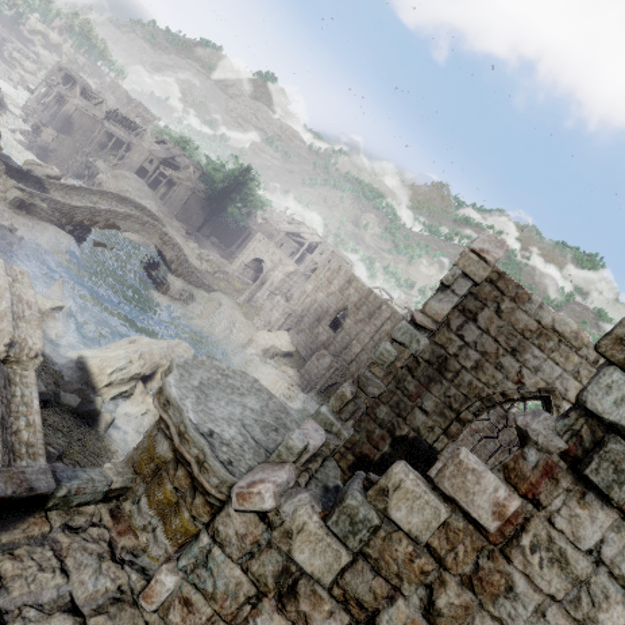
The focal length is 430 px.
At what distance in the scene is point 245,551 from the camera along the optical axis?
12.5 ft

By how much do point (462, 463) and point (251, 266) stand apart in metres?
50.9

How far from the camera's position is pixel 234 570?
12.6ft

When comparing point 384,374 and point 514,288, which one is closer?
point 384,374

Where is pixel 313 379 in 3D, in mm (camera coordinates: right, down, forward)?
(303, 5900, 38272)

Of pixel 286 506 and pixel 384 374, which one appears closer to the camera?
pixel 286 506

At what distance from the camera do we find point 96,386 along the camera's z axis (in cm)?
1865

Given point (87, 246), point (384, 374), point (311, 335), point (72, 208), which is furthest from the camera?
point (311, 335)

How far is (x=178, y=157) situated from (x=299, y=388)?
2384 inches

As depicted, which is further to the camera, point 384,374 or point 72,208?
point 72,208

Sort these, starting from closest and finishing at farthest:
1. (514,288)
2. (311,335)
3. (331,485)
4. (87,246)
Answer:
(331,485), (514,288), (87,246), (311,335)

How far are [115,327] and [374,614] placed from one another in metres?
29.2

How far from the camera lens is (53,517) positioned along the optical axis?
426 centimetres

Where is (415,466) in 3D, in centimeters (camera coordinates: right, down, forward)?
(213, 314, 872)

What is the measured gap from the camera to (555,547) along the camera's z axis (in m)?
3.16

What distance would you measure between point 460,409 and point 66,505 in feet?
22.3

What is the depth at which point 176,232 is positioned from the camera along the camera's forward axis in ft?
186

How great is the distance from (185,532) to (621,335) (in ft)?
14.2

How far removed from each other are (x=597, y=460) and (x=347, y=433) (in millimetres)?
3295

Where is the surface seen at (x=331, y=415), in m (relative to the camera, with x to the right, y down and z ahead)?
(0.29, 1.40, 5.95)

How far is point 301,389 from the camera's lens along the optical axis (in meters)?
38.3

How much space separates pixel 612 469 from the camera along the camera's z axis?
300cm

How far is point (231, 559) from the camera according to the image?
384 cm
